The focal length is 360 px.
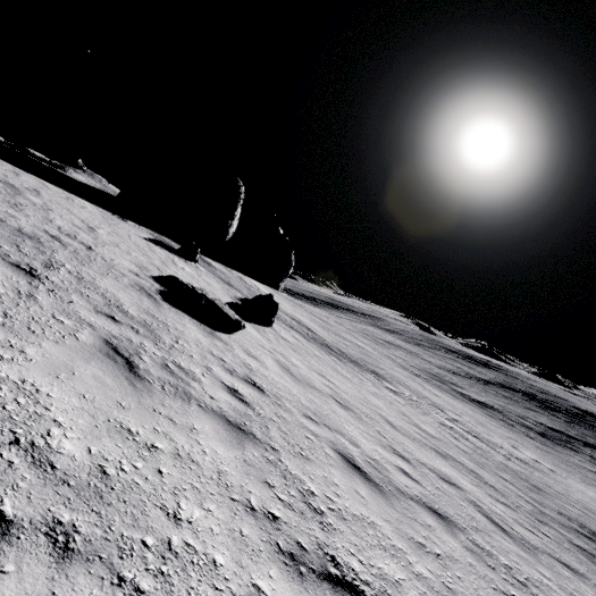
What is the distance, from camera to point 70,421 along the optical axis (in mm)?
2968

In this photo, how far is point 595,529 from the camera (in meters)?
12.9

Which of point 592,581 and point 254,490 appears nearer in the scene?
point 254,490

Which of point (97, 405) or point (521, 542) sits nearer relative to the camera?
point (97, 405)

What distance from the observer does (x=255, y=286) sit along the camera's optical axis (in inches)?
1179

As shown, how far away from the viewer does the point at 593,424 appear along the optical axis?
43822 mm

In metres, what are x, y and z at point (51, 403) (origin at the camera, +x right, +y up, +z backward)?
(-2.15, -0.93, -3.04)

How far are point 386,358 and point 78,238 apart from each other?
92.0 feet

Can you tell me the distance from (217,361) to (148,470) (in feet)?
13.0

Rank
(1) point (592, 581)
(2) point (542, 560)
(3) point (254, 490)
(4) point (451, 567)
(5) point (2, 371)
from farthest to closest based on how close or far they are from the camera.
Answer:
(1) point (592, 581) > (2) point (542, 560) > (4) point (451, 567) > (3) point (254, 490) > (5) point (2, 371)

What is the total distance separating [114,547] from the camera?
84.5 inches

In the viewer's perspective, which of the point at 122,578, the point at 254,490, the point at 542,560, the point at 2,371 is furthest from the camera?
the point at 542,560

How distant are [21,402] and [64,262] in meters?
4.84

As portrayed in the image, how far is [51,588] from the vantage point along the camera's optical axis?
1.74 m

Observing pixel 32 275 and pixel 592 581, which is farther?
pixel 592 581

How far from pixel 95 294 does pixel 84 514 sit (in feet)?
15.8

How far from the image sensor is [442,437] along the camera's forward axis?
1460cm

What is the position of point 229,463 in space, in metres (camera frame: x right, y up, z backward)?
(-0.75, -1.83, -3.86)

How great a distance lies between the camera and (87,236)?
10392 mm

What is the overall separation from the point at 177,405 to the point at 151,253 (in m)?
11.2

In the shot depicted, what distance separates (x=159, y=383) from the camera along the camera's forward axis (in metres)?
4.62

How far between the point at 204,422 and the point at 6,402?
2122mm

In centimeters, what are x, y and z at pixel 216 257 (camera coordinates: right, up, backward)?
(-651, 310, -2874)
